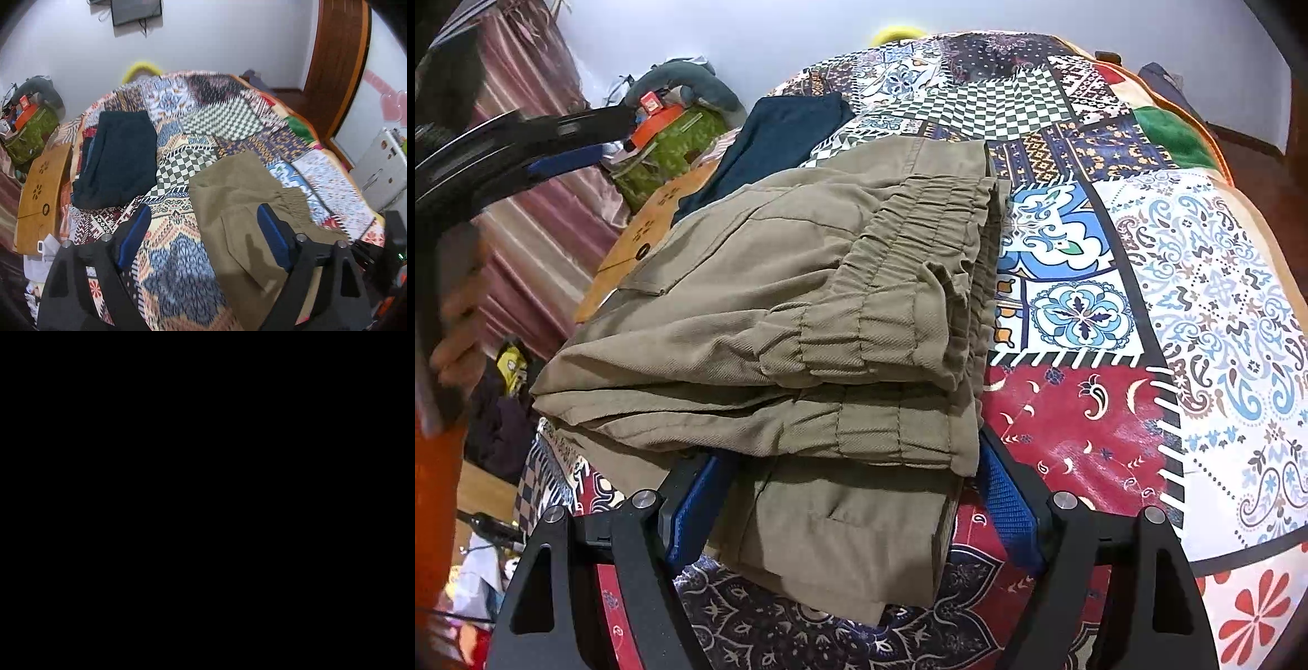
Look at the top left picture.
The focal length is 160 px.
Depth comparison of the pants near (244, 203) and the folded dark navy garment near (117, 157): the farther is the folded dark navy garment.
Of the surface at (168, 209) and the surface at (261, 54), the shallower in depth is the surface at (168, 209).
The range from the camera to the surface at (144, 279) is 160 mm.
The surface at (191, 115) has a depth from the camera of 535 mm.
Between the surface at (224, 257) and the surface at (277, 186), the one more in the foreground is the surface at (224, 257).
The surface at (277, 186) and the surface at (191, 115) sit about 389 mm from each other.
